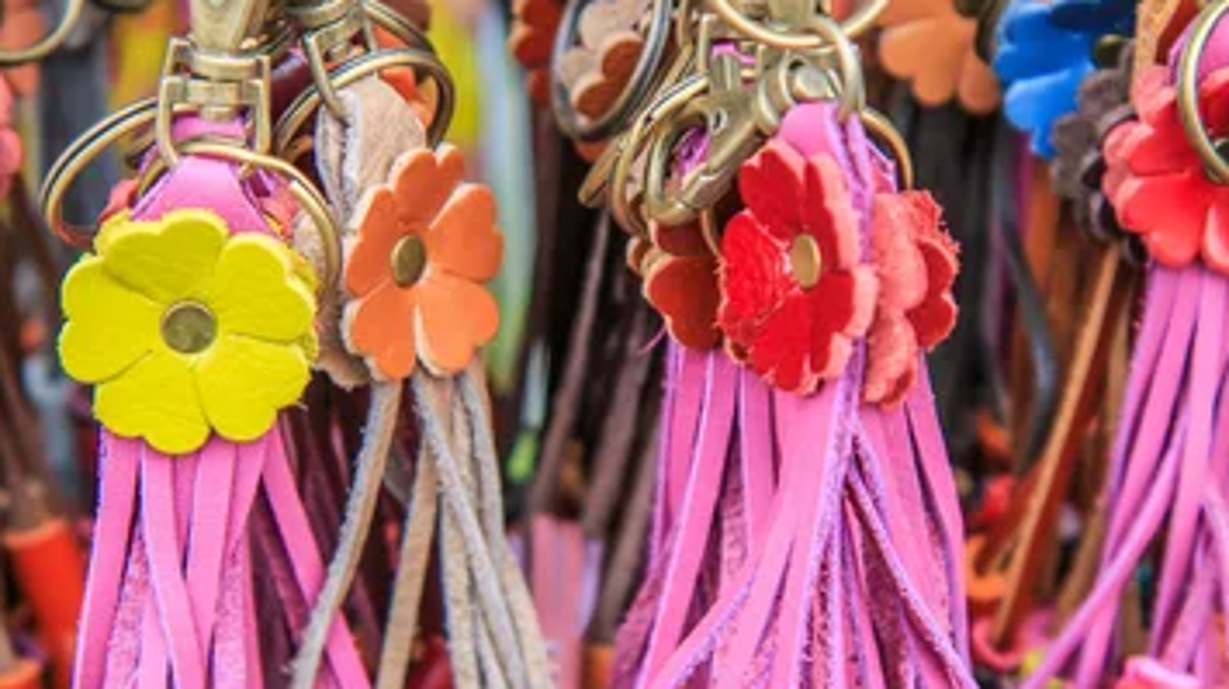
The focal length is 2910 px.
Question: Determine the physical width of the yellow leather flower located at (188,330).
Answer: Looks like 3.0 cm.

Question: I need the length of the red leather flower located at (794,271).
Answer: Estimated 2.8 cm.

